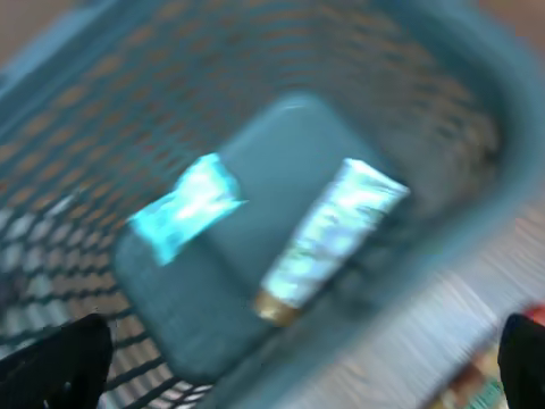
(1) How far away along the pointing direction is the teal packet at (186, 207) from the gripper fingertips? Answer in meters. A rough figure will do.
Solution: 0.34
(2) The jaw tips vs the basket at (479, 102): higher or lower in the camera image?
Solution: lower
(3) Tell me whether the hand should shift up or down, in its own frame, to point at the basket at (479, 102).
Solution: up
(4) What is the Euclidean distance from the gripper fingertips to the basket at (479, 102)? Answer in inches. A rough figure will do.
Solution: 8
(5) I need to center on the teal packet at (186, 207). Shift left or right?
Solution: left
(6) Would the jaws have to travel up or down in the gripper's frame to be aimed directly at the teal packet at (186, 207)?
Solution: down
